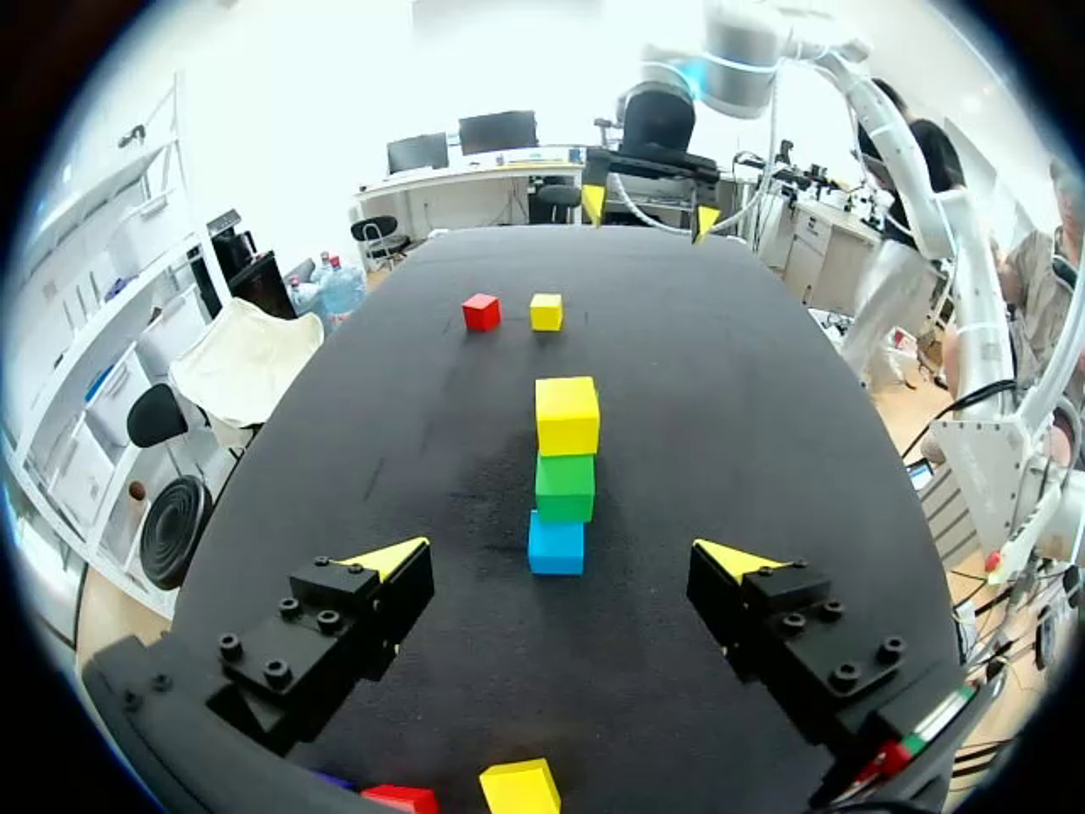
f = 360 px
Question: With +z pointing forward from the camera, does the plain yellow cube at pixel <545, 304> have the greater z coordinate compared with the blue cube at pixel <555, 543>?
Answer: yes

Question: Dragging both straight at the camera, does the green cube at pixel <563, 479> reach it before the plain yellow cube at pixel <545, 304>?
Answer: yes

